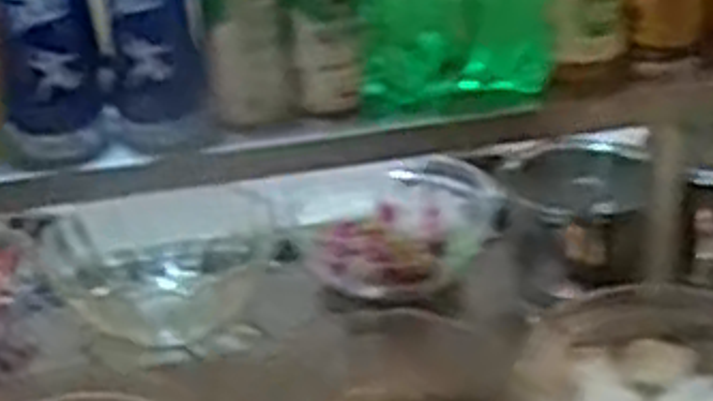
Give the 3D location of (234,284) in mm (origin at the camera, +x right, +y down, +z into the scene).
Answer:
(-110, 75, 1160)

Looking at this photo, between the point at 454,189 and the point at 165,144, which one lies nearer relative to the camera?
the point at 165,144

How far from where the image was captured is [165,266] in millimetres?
1296

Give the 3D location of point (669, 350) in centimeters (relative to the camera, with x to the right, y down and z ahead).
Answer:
(24.1, 11.5, 103.1)

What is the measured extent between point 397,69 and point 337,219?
14.15 inches

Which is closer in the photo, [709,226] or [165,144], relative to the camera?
[165,144]

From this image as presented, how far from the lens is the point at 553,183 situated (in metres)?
1.293

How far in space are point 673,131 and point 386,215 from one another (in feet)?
1.012

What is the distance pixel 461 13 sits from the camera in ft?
3.051

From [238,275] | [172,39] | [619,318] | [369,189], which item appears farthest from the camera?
[369,189]

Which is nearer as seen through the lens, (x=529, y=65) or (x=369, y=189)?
(x=529, y=65)

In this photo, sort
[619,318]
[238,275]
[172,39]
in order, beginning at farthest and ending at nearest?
[238,275], [619,318], [172,39]

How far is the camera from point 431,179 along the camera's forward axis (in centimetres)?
126.0

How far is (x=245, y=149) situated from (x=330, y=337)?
229 mm

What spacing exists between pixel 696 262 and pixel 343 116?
19.88 inches

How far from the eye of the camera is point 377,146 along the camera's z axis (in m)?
0.942

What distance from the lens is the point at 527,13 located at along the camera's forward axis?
0.935 meters

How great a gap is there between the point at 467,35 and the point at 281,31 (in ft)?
0.449

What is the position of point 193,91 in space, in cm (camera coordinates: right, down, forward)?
(-11.8, -7.9, 92.5)

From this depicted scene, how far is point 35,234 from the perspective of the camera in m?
1.286

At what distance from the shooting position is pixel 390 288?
3.941 ft

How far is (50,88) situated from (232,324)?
0.375m

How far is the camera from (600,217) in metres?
1.215
